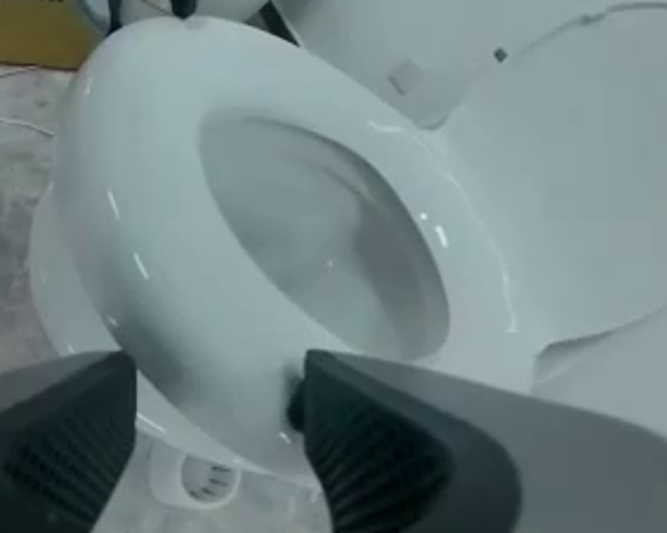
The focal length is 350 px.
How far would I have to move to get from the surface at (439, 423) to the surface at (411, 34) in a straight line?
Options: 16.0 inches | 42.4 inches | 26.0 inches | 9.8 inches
42.4 inches

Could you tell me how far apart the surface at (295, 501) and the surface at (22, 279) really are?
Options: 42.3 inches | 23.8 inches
23.8 inches

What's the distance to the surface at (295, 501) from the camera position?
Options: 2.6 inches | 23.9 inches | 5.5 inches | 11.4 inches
23.9 inches

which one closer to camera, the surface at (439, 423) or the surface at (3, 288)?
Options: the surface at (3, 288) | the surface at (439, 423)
the surface at (439, 423)

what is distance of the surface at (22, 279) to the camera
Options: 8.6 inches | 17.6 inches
17.6 inches

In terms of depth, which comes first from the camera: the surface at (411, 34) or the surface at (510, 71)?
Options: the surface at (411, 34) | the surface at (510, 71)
the surface at (510, 71)

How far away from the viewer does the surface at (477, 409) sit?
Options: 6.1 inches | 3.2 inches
3.2 inches

